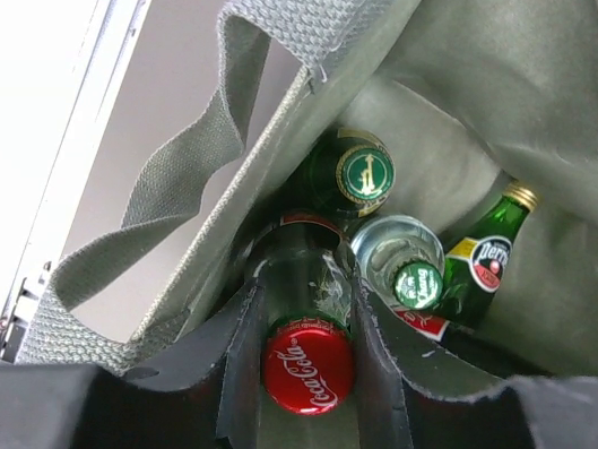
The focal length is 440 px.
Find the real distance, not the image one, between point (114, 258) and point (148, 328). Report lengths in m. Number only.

0.045

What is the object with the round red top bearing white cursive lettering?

A Coca-Cola bottle

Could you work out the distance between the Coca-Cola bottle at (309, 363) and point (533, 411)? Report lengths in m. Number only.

0.094

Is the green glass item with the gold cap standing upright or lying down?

It is lying down on its side.

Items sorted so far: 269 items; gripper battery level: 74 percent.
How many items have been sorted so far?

269 items

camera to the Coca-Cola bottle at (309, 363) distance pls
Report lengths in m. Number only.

0.122

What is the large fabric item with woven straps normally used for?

Carrying items

